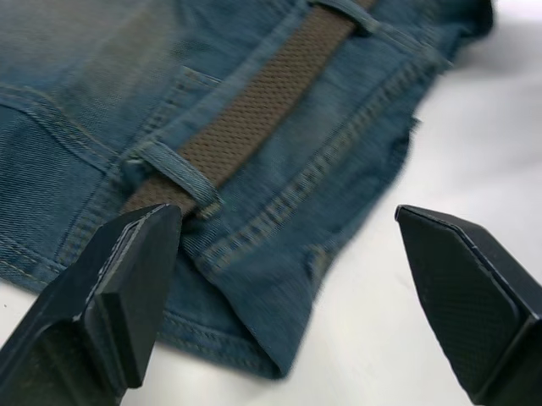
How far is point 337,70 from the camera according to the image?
22.3 centimetres

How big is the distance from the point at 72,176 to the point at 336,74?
170 mm

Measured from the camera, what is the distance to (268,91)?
0.656 feet

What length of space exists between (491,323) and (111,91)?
0.687 ft

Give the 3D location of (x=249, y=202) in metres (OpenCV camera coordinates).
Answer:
(-0.011, 0.000, 0.171)

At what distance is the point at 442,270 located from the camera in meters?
0.08

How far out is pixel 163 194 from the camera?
158 millimetres

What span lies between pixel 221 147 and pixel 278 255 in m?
0.06

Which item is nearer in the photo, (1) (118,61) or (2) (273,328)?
(2) (273,328)

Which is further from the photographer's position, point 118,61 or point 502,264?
point 118,61

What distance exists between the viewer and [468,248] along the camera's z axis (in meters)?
0.07

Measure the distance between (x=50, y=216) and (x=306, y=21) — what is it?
0.658ft

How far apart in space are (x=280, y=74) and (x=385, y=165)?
3.46 inches

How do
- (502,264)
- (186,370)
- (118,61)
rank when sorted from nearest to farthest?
(502,264) → (186,370) → (118,61)

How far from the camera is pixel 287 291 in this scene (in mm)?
158

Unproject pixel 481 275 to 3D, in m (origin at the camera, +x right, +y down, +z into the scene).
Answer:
(0.042, 0.015, 0.065)

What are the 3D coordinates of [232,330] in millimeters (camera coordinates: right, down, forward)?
(-18, 60, 155)

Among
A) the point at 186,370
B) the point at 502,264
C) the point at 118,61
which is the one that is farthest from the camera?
the point at 118,61

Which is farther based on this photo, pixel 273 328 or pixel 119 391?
pixel 273 328

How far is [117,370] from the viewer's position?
2.52 inches

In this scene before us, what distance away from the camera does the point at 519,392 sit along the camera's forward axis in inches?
2.31

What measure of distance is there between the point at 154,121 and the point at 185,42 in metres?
0.07

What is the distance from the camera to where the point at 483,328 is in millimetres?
65
